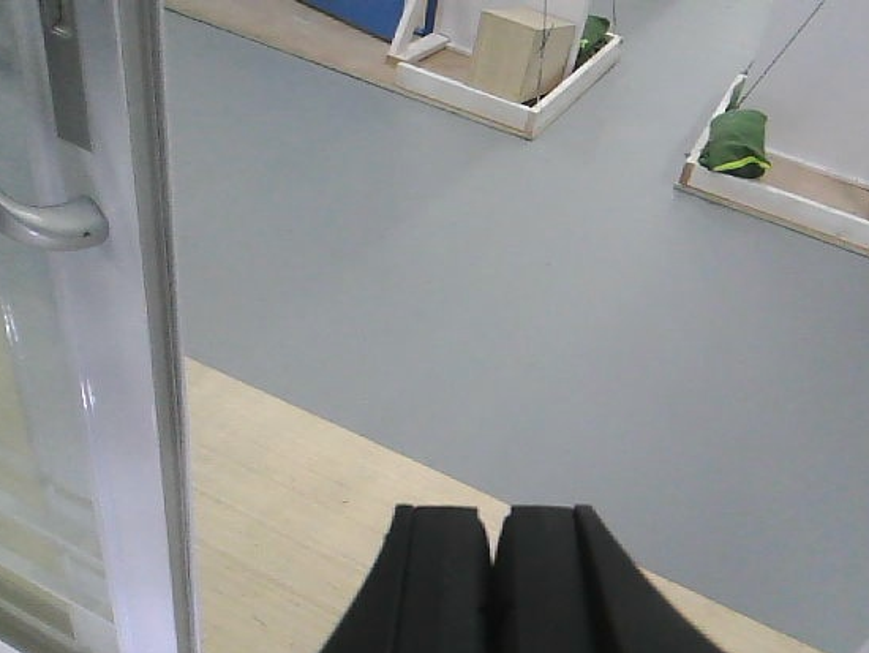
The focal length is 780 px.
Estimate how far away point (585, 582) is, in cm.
9.5
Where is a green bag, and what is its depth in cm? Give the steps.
Pixel: (735, 143)
Endpoints: (705, 144), (763, 144)
Size in the image = 763 − 705 = 58 px
Real size ≈ 18.3 cm
Depth = focal length × real size / size in the image = 780 × 18.3 / 58 = 246.1 cm
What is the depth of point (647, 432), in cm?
159.6
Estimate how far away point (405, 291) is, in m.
1.822
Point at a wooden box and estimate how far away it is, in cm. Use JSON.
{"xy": [525, 48], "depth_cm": 256.0}
